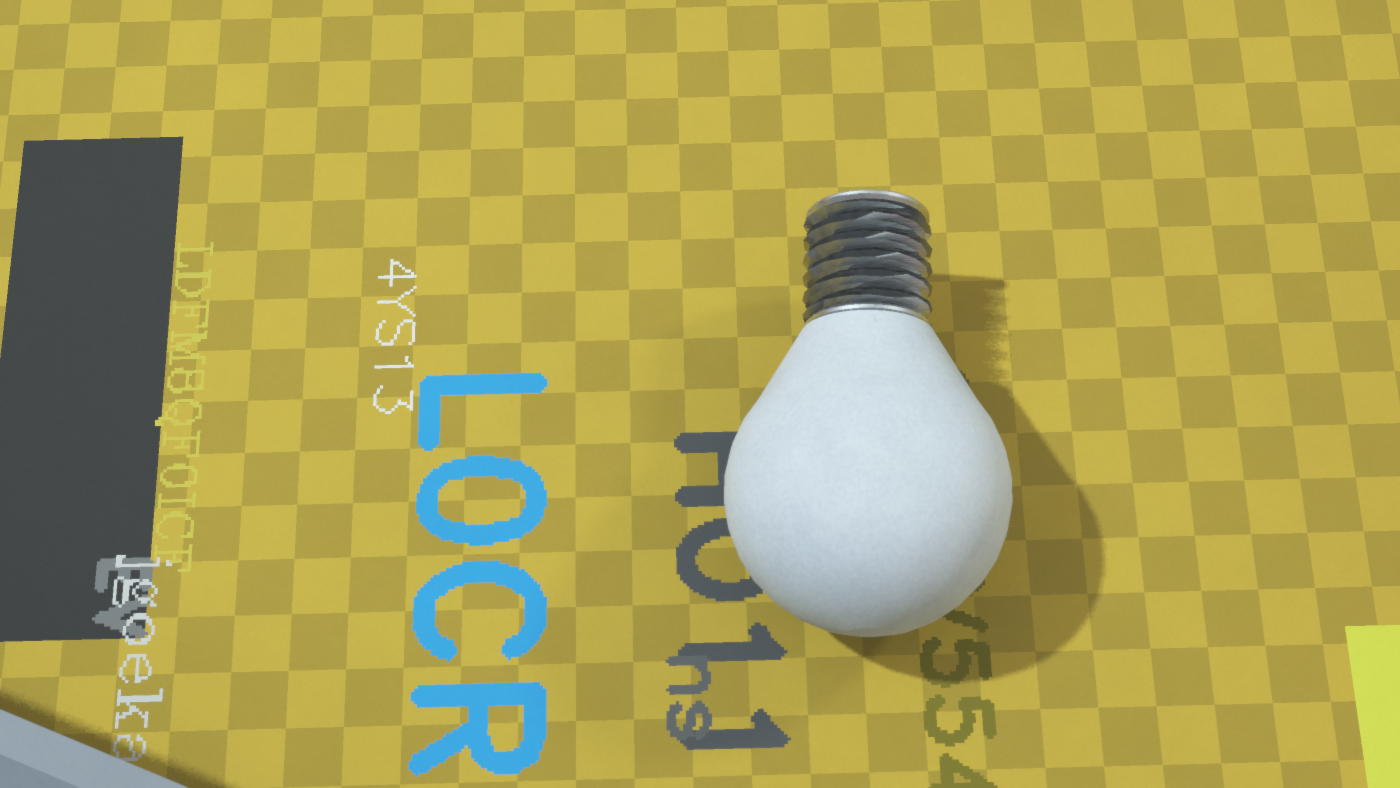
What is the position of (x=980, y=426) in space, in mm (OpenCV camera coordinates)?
(51, 6, 333)

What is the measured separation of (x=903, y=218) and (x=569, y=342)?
0.078 metres

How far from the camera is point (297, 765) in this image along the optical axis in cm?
35.8

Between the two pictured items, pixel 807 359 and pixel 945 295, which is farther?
pixel 945 295

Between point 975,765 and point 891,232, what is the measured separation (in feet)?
0.347

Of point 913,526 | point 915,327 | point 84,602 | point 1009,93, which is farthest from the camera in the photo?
point 1009,93

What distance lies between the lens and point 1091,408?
1.250ft

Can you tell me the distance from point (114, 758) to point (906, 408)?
146 millimetres

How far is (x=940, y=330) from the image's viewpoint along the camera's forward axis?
1.270ft

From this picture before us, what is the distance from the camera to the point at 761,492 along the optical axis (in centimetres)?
32.9

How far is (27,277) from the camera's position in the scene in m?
0.393

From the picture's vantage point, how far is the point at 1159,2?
41.3cm

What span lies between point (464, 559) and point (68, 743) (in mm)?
102

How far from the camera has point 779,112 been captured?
40.4cm

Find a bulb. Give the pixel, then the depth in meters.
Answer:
(867, 440), 0.322 meters

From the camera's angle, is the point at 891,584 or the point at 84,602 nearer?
the point at 891,584

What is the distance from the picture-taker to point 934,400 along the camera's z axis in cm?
32.9

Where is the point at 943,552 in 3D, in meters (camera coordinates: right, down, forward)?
(0.043, 0.028, 0.324)
